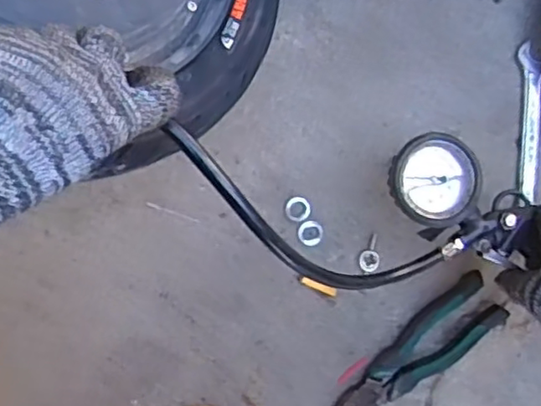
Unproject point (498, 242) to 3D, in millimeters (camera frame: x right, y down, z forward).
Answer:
(189, 32, 531)

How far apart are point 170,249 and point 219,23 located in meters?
0.214

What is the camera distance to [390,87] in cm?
57.4

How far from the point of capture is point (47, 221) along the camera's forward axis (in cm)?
55.5

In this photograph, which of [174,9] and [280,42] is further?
[280,42]

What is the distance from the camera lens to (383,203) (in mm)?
585

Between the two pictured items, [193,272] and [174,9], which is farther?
[193,272]

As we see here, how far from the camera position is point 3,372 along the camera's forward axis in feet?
1.871

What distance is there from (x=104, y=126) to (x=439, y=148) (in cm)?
29.1

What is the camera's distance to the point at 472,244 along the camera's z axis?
0.529 meters

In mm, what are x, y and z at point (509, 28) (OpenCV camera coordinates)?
(222, -162, 575)

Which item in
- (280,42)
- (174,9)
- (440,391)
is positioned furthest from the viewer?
(440,391)

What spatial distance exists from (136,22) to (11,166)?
14.9 centimetres

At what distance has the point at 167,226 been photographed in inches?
22.54

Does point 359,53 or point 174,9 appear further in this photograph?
point 359,53

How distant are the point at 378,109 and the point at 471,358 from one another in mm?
255

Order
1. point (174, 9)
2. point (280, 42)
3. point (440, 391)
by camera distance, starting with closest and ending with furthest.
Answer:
point (174, 9)
point (280, 42)
point (440, 391)

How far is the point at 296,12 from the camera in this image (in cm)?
55.5

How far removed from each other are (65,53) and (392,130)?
333 mm

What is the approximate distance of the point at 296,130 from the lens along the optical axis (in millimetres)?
572

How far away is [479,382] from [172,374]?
29.0 centimetres

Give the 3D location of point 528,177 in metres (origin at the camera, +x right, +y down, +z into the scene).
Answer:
(0.241, -0.024, 0.590)

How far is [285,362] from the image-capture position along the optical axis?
60.0 centimetres
